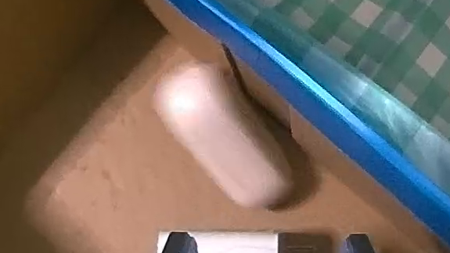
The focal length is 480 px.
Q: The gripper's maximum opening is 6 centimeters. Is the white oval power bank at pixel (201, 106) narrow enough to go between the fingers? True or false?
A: true
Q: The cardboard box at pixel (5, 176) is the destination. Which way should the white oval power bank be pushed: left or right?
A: left
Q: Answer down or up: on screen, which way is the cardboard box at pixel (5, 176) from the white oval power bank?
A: down
